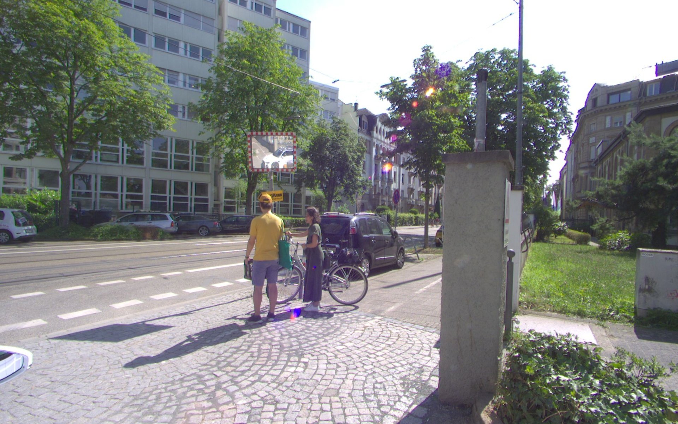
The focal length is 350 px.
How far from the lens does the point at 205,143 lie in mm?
29299

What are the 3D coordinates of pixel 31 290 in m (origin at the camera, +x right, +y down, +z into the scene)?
(-5.79, 1.31, 6.52)

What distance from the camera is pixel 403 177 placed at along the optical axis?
7813 cm

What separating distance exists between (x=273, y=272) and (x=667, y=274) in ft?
18.2

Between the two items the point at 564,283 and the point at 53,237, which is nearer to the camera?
the point at 564,283

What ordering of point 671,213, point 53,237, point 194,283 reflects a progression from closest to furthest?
point 194,283
point 671,213
point 53,237

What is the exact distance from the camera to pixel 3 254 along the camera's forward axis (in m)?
10.8

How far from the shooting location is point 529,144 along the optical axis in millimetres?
26214

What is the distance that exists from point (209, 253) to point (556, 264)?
37.2ft

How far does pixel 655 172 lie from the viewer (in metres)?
15.7

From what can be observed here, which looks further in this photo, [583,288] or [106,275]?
[106,275]

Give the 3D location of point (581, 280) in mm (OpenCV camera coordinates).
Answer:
(5145, 1268, 7371)

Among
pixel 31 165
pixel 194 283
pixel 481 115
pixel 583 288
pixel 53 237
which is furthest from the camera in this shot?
pixel 31 165

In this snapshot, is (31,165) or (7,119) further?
(31,165)

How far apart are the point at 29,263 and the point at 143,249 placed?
4265 mm

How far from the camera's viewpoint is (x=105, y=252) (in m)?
12.3

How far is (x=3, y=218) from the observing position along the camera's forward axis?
1445 centimetres

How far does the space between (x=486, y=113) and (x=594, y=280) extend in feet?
20.6

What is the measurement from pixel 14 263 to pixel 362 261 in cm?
964

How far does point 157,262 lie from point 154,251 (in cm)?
314

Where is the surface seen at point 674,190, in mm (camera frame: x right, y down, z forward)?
(13158, -1057, 13605)

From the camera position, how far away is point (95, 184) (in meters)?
28.3

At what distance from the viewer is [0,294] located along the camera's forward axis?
245 inches
